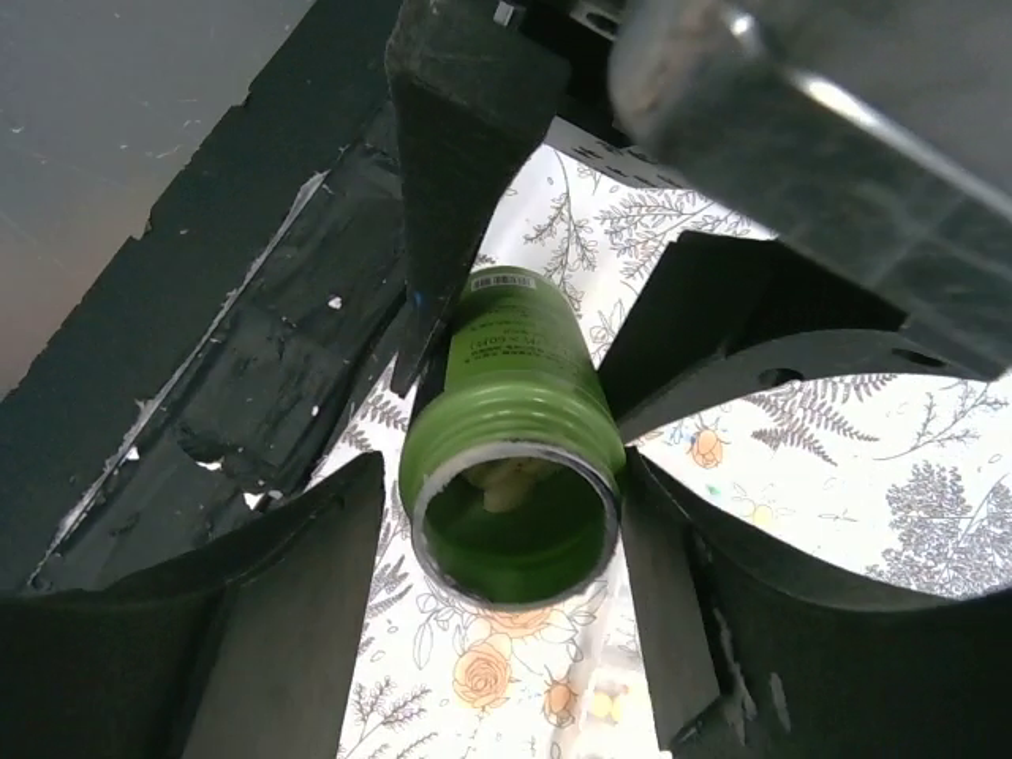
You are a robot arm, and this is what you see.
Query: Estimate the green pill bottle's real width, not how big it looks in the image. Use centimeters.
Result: 4.5 cm.
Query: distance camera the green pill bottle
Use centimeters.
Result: 11.7 cm.
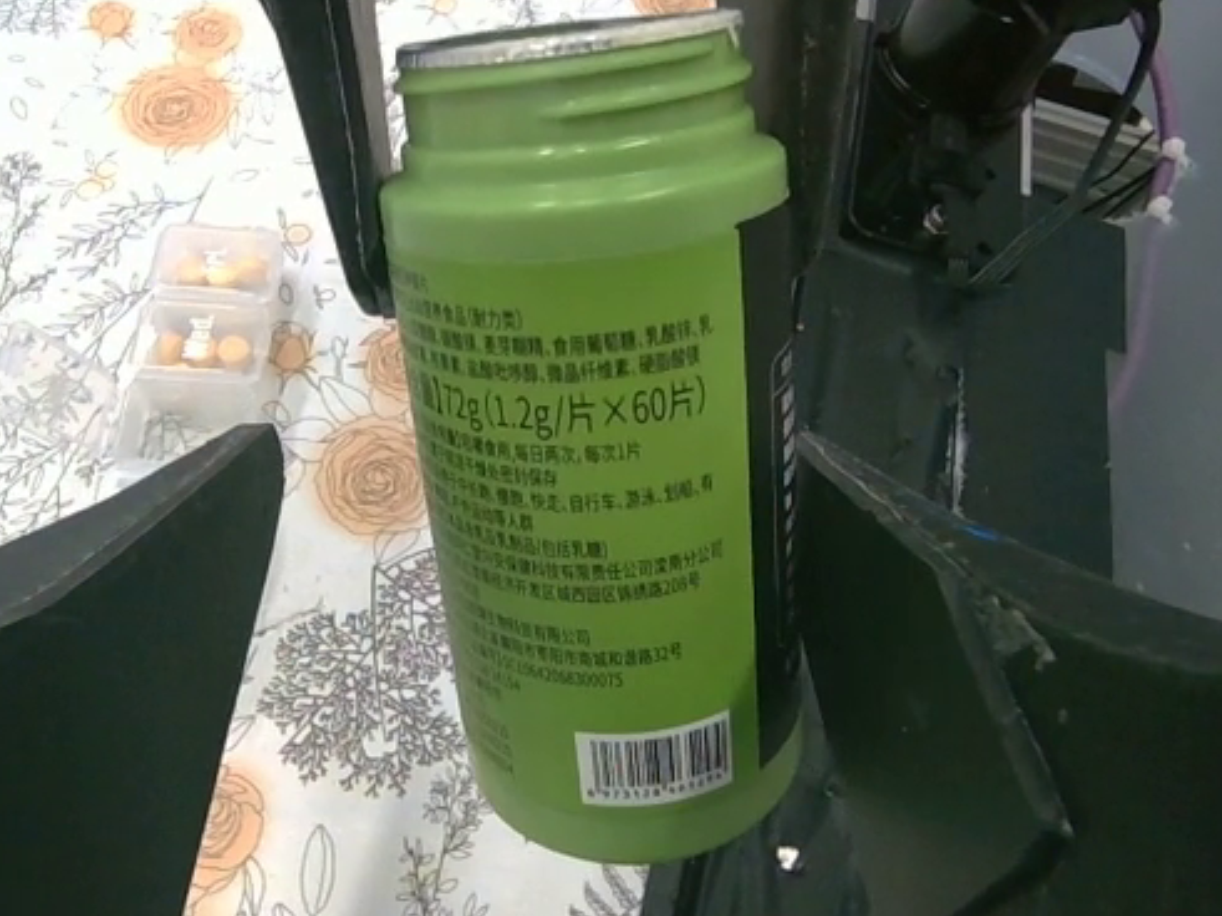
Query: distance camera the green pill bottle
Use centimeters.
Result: 9.7 cm.
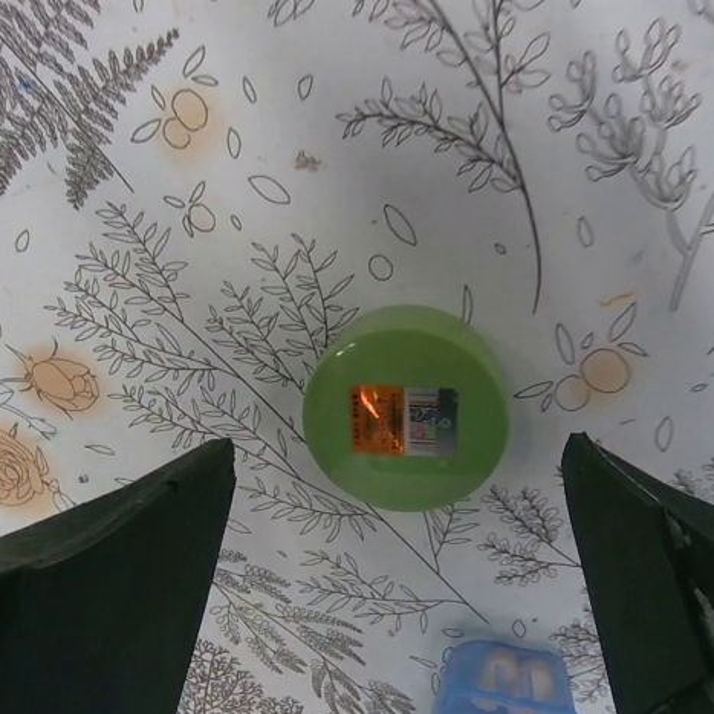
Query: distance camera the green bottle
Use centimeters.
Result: 14.1 cm.
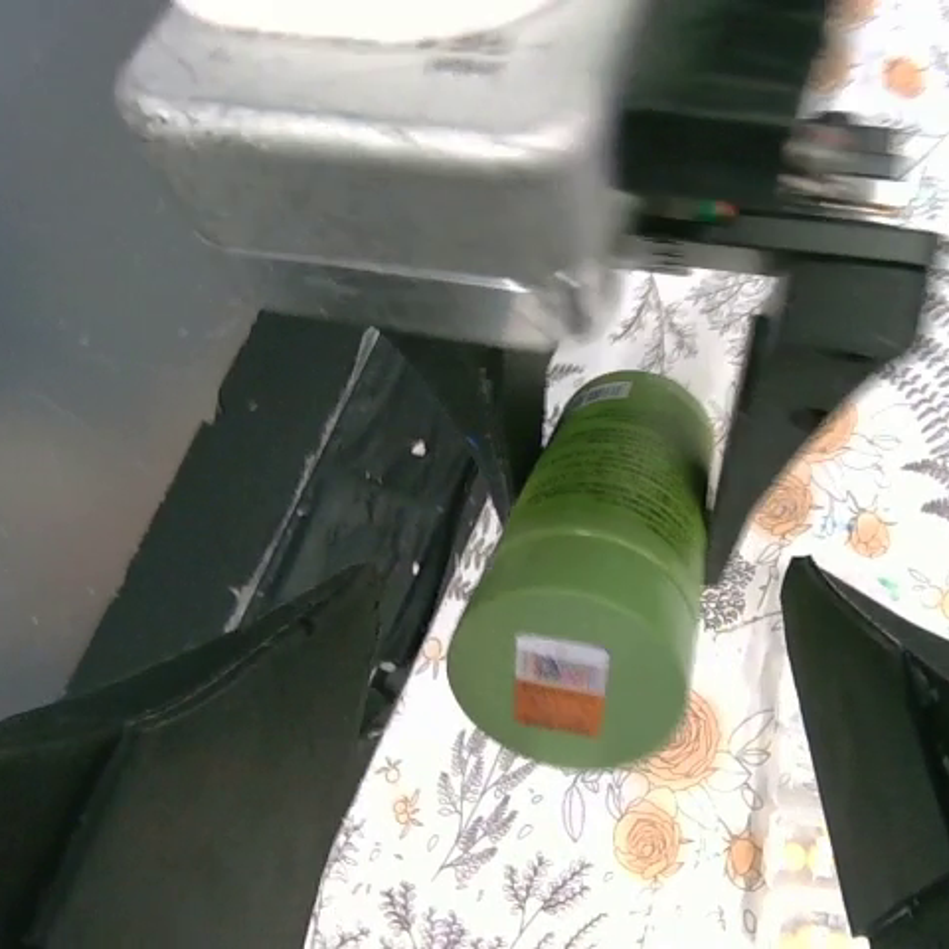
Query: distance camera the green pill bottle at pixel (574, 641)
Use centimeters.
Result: 14.8 cm.
